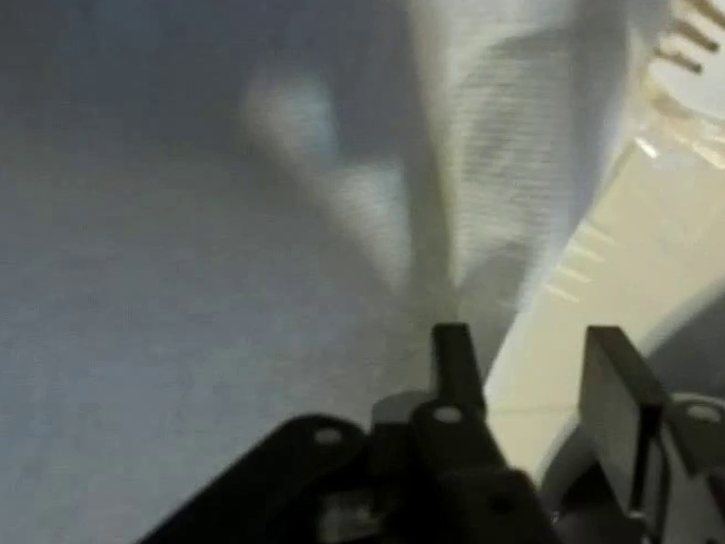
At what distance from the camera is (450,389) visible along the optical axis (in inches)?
5.33

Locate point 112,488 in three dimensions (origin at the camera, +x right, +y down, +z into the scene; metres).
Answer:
(-0.062, 0.054, 0.203)

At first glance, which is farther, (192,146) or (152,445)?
(152,445)

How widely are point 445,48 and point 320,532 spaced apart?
9.3 cm

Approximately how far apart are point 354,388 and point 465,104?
0.073 metres

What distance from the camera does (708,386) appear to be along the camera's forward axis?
28.9cm

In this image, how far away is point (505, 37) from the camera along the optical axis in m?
0.159

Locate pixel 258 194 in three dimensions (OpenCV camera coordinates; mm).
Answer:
(-21, -16, 166)

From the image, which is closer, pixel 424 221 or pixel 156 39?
pixel 156 39

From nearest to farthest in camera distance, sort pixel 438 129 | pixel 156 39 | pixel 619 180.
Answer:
pixel 156 39 < pixel 438 129 < pixel 619 180

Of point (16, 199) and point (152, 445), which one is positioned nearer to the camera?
point (16, 199)

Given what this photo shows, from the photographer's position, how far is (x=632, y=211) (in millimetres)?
209

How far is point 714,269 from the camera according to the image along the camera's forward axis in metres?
0.239

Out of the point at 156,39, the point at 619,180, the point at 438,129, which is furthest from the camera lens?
the point at 619,180

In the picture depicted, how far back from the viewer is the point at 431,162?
17.0 cm

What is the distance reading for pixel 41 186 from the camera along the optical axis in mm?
151

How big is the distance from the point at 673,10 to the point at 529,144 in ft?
0.134

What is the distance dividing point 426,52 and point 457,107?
13mm

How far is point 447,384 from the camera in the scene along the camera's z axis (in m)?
0.138

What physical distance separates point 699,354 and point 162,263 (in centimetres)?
18.9

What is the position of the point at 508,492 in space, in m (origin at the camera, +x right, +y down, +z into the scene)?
(0.018, 0.027, 0.098)

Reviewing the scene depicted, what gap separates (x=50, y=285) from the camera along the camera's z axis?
0.544ft

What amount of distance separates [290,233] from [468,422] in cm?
6.7
